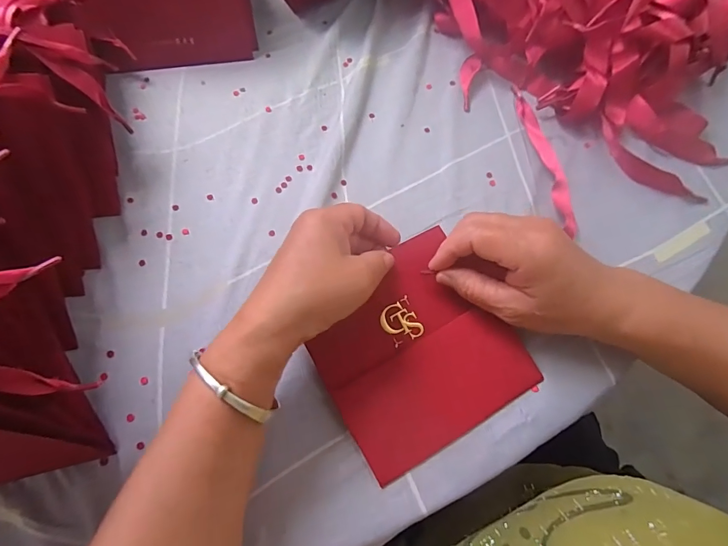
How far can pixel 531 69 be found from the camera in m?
0.380

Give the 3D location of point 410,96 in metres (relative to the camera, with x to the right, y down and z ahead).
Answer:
(0.044, -0.168, 0.381)

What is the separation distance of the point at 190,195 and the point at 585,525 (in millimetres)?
371

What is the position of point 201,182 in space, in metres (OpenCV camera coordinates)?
(-0.142, -0.079, 0.348)

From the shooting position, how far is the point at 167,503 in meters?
0.194

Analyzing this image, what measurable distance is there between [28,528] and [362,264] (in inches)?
10.76

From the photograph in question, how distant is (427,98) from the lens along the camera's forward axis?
0.381m

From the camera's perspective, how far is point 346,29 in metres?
0.412

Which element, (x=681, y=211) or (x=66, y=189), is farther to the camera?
(x=681, y=211)

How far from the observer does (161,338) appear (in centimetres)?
30.2

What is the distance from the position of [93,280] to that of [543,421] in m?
0.357

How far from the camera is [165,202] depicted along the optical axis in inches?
13.45

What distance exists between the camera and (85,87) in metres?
0.302

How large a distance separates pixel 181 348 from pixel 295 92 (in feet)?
0.837

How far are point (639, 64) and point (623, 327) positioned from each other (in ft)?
0.793

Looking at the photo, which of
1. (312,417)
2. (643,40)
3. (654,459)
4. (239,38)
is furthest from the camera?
(654,459)

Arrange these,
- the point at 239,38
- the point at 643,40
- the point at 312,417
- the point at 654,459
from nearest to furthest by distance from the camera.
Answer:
1. the point at 312,417
2. the point at 643,40
3. the point at 239,38
4. the point at 654,459

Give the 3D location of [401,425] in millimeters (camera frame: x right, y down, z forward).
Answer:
(26, 106, 278)

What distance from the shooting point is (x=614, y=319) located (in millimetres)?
252

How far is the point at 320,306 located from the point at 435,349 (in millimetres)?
109

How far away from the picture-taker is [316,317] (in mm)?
227

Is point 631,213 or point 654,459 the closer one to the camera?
point 631,213
